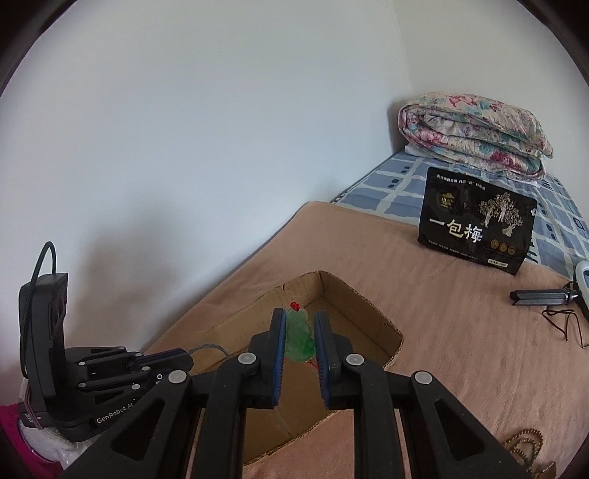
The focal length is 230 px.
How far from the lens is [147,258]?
1.081 ft

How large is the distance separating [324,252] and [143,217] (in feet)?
1.123

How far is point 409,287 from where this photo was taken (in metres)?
0.339

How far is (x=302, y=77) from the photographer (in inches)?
16.97

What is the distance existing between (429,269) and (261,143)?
412 mm

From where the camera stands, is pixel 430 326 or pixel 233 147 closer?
pixel 430 326

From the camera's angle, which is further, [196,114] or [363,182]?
[363,182]

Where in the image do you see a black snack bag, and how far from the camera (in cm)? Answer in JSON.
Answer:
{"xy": [476, 228], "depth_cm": 31.2}

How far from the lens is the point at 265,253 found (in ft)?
1.583

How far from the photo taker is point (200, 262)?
41.3 cm

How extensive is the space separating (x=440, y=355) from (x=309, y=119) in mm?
570

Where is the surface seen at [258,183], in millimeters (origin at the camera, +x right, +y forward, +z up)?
(-78, 459, 153)

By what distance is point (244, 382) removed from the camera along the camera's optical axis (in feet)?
0.222

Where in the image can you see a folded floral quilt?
(475, 136)

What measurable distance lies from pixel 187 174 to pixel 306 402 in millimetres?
389

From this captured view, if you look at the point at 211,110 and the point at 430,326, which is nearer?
the point at 430,326

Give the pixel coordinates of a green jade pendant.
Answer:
[300, 337]

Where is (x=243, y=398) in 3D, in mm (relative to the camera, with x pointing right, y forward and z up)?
(-17, 62, -46)

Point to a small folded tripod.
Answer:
(541, 296)

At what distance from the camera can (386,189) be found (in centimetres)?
65.5

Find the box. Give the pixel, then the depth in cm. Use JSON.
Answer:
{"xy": [353, 316], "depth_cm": 30.2}

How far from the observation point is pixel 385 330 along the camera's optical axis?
24.7 cm
